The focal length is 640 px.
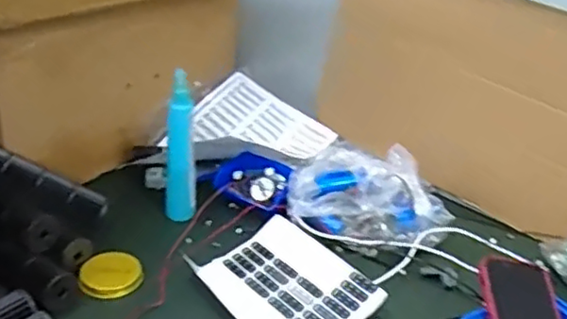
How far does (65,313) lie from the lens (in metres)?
0.714

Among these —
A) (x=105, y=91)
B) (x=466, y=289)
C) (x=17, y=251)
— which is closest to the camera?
(x=17, y=251)

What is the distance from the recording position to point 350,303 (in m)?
0.739

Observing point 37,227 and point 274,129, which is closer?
point 37,227

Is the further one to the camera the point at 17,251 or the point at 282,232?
the point at 282,232

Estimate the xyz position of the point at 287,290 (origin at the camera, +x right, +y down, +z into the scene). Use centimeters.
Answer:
(0.4, 15.7, 77.0)

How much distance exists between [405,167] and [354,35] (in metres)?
0.318

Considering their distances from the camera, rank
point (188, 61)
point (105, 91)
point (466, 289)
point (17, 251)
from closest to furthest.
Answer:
point (17, 251)
point (466, 289)
point (105, 91)
point (188, 61)

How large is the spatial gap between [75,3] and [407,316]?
0.562m

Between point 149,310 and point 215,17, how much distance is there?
50.7cm

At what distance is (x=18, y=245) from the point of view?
71.5cm

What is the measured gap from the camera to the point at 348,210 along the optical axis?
0.841 metres

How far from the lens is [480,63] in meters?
0.972

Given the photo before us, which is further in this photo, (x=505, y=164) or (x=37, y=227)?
(x=505, y=164)

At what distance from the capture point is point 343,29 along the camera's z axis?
107.8 cm

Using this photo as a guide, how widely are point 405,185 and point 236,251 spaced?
23.2cm

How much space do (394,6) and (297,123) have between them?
0.256 m

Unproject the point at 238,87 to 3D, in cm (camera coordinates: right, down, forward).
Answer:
(-8.0, -12.7, 112.7)

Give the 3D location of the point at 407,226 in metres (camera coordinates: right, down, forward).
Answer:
(0.162, 0.089, 0.849)

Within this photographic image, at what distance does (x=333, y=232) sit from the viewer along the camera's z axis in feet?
2.804

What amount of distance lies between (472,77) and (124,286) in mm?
594

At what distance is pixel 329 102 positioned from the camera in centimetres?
112.0

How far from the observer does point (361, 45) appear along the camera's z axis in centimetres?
107.3
